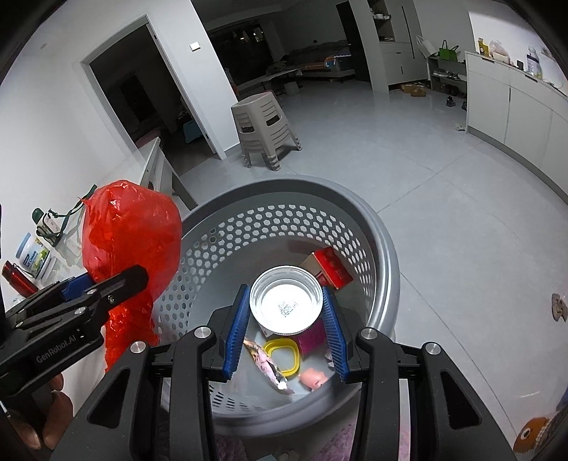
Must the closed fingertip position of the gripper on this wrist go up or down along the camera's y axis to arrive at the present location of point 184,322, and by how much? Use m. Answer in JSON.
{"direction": "down", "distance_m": 0.069}

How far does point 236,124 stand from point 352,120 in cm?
122.7

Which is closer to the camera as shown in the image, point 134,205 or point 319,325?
point 134,205

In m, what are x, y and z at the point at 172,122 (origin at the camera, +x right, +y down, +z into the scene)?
(-2.448, -2.594, 3.756)

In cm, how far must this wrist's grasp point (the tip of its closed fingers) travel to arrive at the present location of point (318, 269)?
12.5

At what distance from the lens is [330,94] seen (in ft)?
9.367

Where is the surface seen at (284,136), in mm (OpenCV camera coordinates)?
(-8, -847, 1608)

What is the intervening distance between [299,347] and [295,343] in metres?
0.011

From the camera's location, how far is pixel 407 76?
2.212m

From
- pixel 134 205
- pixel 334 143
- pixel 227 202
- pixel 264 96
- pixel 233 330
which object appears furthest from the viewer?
pixel 334 143

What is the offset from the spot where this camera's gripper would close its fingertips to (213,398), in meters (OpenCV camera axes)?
(-0.067, 0.107, 0.026)

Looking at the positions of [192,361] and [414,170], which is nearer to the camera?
[192,361]

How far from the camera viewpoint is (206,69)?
1.489 meters

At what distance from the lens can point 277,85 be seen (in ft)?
12.470

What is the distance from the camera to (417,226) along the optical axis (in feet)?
3.150

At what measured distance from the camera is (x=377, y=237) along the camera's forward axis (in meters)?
0.152

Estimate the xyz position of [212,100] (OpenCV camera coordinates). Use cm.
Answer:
(-71.7, -140.6, 174.5)

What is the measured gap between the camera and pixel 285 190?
252mm

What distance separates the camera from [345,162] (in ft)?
4.850

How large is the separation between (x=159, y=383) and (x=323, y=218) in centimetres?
22.2

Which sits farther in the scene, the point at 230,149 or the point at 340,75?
the point at 340,75

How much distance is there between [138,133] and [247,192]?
5.373 meters

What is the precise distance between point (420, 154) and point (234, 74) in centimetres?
599.1

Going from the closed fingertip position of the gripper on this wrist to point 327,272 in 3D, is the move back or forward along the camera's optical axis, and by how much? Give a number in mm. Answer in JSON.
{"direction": "forward", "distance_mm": 111}

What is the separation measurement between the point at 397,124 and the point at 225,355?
2.290 m

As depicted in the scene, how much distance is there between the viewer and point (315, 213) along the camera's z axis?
25.1cm

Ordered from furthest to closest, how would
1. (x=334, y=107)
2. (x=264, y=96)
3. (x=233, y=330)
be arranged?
(x=334, y=107)
(x=264, y=96)
(x=233, y=330)
